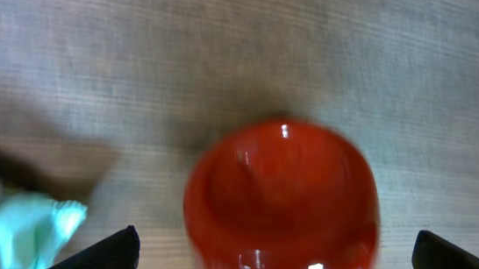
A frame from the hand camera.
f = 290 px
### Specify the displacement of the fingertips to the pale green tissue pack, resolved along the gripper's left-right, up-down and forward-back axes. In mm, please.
76mm left, 10mm up, 1mm back.

